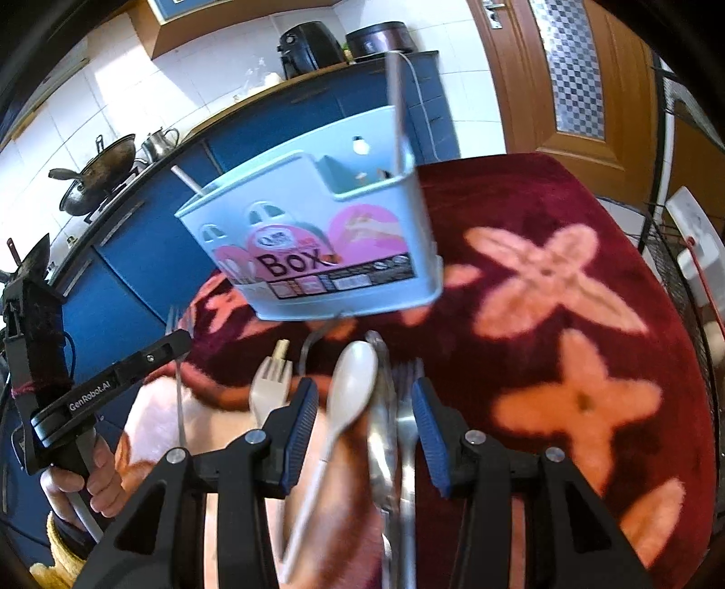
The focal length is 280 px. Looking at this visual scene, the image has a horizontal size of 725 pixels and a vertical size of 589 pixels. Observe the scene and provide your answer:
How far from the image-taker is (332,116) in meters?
0.75

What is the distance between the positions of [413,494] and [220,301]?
324 millimetres

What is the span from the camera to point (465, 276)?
217 millimetres

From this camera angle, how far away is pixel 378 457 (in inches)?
5.49

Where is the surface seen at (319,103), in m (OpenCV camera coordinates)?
(-0.141, -0.674, 0.694)

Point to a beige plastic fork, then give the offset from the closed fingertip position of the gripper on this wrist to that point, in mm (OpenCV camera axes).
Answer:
(270, 390), offset (-69, 19, 62)

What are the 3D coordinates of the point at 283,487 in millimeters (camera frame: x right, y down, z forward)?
(-23, 49, 66)

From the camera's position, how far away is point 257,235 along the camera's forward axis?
0.565ft

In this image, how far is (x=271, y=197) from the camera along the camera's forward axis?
15.7 centimetres

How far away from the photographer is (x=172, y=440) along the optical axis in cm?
19.9

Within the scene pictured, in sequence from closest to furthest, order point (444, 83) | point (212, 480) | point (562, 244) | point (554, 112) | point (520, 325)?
point (212, 480), point (520, 325), point (562, 244), point (554, 112), point (444, 83)

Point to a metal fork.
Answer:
(406, 408)

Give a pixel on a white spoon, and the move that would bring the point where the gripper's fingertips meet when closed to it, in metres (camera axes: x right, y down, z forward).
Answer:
(356, 376), offset (-0.005, 0.002, 0.042)

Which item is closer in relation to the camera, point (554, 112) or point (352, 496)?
point (352, 496)

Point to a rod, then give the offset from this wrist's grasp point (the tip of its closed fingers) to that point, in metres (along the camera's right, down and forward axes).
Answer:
(399, 118), offset (0.016, -0.130, -0.021)

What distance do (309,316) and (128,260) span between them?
591 mm

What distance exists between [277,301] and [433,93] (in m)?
1.40

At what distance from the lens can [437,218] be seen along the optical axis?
11.09 inches

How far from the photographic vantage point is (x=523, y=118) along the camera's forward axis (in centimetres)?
92.0

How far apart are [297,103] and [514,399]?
2.959ft

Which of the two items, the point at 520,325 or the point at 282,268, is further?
the point at 282,268

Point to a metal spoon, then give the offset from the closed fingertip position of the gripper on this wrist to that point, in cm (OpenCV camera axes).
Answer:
(381, 399), offset (1.0, 1.4, 3.2)

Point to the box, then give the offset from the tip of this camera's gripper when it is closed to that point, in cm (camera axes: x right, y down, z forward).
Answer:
(317, 245), offset (-3.1, -8.3, 5.0)
